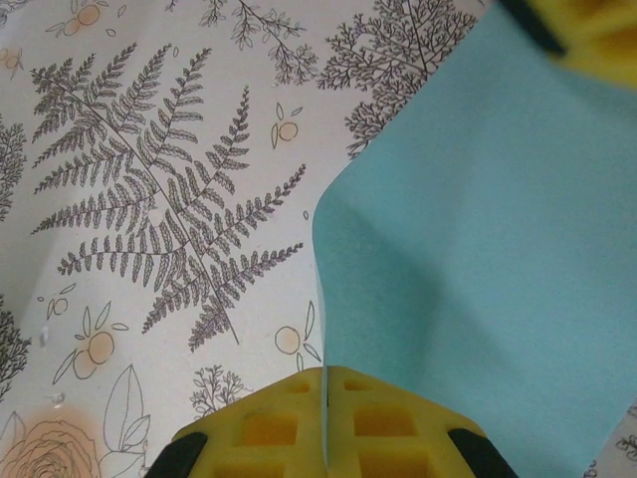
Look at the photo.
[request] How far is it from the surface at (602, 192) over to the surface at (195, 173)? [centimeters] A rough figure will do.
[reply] about 13 cm
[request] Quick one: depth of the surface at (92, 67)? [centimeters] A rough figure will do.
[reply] about 17 cm
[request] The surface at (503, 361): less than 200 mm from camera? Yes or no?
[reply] yes
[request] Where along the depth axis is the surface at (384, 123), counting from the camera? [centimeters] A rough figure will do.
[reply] about 13 cm
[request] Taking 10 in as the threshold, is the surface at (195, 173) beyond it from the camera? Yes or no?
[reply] no
